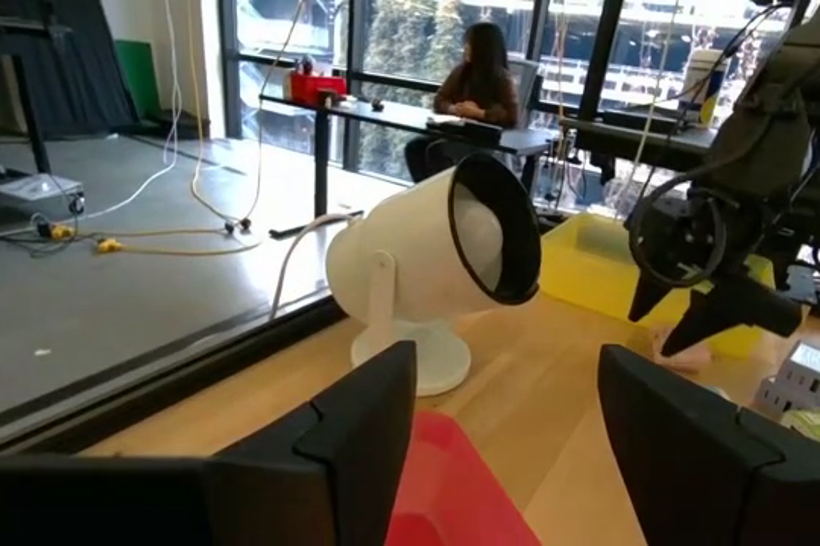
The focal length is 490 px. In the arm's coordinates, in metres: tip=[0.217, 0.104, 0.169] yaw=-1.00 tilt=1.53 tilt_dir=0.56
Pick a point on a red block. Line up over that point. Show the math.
Red block: at (457, 510)
Spot straight below the gripper: below the image
Error right in the image ≈ 0.014 m
Error up in the image ≈ 0.112 m
Image right, in the arm's axes = (cos(yaw), sin(yaw)) = (cos(-1.00), sin(-1.00)) = (0.540, -0.841)
Image up, in the arm's axes = (-sin(yaw), cos(yaw)) = (0.841, 0.540)
Move = error right × image right + error up × image up = 0.014 × (0.540, -0.841) + 0.112 × (0.841, 0.540) = (0.102, 0.049) m
New position = tip + move = (0.217, 0.104) + (0.102, 0.049) = (0.319, 0.153) m
Length of the move = √(0.102² + 0.049²) = 0.113 m
Already lined up (within 0.02 m)? 0.113 ≥ 0.02, so no
